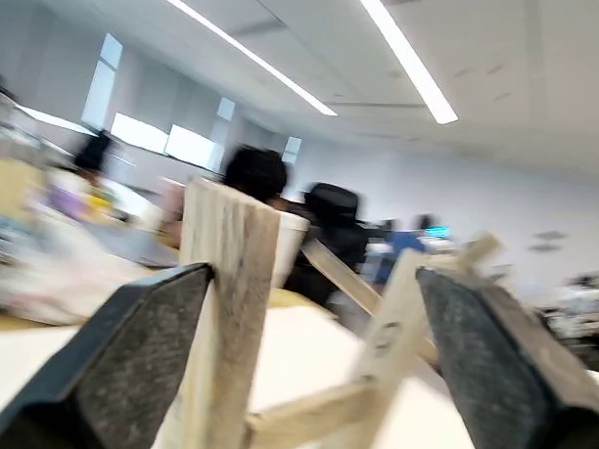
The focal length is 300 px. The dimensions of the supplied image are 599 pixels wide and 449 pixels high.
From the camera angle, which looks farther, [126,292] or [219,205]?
[219,205]

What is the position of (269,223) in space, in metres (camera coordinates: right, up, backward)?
(-0.009, 0.000, -0.089)

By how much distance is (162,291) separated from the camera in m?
0.068

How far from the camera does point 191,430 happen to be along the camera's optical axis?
0.102 metres

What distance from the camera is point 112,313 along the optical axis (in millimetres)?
59

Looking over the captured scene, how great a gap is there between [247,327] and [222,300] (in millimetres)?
12

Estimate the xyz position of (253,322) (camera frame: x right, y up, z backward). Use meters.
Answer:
(-0.015, -0.031, -0.093)

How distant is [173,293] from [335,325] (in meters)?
0.643

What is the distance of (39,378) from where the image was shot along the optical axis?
46 mm

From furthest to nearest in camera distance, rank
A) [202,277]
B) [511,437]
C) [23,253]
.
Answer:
[23,253] > [202,277] > [511,437]

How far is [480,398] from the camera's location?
61 mm

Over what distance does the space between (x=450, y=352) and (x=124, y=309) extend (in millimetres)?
76

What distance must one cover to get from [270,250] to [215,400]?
0.172 ft

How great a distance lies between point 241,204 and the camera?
0.293ft

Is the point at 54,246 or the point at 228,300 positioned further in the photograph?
the point at 54,246

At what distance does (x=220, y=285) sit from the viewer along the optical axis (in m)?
0.090

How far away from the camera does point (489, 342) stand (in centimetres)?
5.9

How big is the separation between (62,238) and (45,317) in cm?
12.2

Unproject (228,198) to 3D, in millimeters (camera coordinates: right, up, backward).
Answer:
(-22, 8, -95)

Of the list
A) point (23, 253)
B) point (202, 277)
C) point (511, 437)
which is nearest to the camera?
point (511, 437)

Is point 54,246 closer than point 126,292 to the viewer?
No

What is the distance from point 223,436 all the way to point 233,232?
0.070 metres

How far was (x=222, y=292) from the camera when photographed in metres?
0.089
